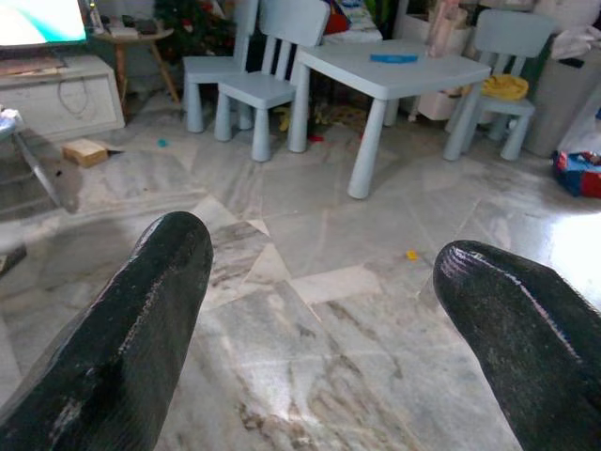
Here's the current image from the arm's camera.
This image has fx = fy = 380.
Question: Give me the range from the camera to the spot at pixel (437, 279). (in m) Digits only.
Answer: 0.104

Question: Looking at this photo, what's the depth of the spot at pixel (33, 344) (m)? Digits only.
Answer: 0.909

Question: Range to the spot at pixel (218, 401) (m)? Digits only.
Answer: 0.863

Question: What distance is the spot at pixel (239, 295) from the camera at (m)? Digits only.
Answer: 1.100

Question: What's the straight distance from the spot at pixel (266, 252) over to the spot at pixel (437, 279) (m)? Digits only.
Answer: 1.159

Question: what's the real distance the spot at pixel (239, 295) to the spot at pixel (186, 393)
(in m) Digits only.
Answer: 0.305

Question: How far away from the viewer does the spot at pixel (186, 393) sit (m)? Digits only.
Answer: 0.869

Question: What is the depth value of the spot at pixel (266, 252) (m)? Digits only.
Answer: 1.249

